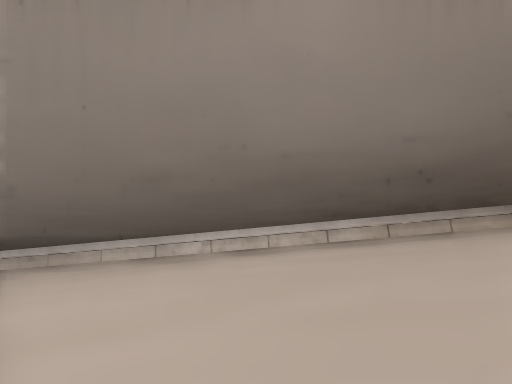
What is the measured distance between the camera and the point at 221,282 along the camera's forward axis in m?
0.082

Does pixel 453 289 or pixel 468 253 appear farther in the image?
pixel 468 253

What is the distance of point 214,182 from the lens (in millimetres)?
395

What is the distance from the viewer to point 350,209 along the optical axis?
917mm

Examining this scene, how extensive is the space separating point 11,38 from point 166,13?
65 mm

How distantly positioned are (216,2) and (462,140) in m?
0.302

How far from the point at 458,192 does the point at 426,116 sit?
24.43 inches

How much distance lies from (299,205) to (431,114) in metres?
0.494

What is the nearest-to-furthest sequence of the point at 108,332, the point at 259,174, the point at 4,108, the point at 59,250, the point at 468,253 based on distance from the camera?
the point at 108,332, the point at 468,253, the point at 4,108, the point at 259,174, the point at 59,250

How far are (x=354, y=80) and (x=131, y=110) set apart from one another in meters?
0.138

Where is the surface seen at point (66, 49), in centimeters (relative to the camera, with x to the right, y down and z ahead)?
(-8.2, -6.2, 12.5)

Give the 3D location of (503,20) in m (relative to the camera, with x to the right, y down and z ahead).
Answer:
(0.112, -0.078, 0.131)

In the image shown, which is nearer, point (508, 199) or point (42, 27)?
point (42, 27)

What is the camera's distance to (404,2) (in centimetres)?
11.6

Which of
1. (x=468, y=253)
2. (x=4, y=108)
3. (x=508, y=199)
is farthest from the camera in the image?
(x=508, y=199)

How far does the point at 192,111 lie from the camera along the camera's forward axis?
190 millimetres

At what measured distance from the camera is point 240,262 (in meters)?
0.186

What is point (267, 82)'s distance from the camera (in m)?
0.164

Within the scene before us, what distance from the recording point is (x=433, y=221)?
1425 millimetres

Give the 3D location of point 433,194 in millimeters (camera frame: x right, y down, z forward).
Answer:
(444, 6, 722)

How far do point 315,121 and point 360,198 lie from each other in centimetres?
50.5

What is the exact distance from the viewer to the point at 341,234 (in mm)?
1452

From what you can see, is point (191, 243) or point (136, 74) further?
point (191, 243)
